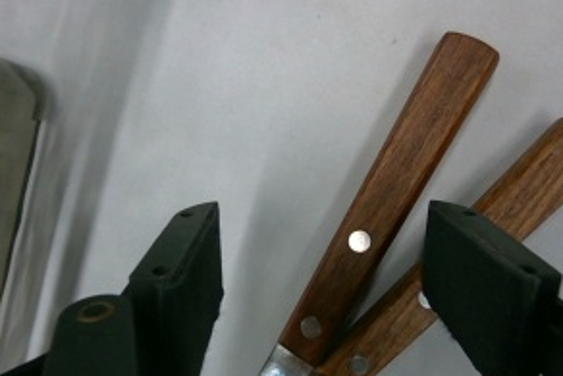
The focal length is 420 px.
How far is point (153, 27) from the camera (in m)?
0.126
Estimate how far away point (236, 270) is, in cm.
12.9
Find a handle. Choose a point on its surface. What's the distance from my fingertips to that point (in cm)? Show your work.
Where the fingertips would meet: at (324, 230), depth ≈ 11.4 cm
Handle: at (461, 64), depth ≈ 10.8 cm
Forward = object depth - fingertip depth = 10.8 - 11.4 = -0.6 cm
Right of the fingertips ≈ 3.5 cm
Down from the fingertips ≈ -4.3 cm
Straight-line distance = sqrt(forward^2 + right^2 + down^2) = sqrt((-0.6)^2 + 3.5^2 + (-4.3)^2) = 5.6 cm
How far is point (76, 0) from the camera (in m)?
0.127
